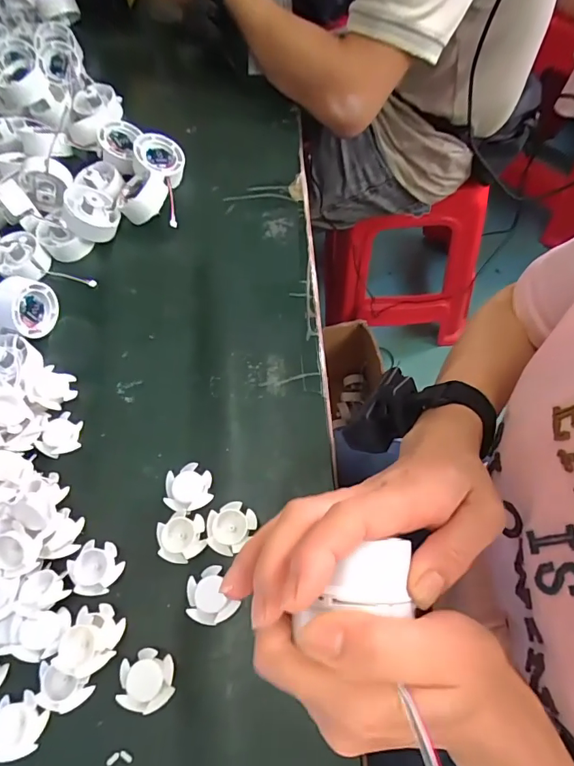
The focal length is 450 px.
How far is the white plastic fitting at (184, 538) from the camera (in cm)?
36.9
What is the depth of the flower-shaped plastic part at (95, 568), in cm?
36.1
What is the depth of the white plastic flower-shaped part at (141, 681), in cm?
33.3
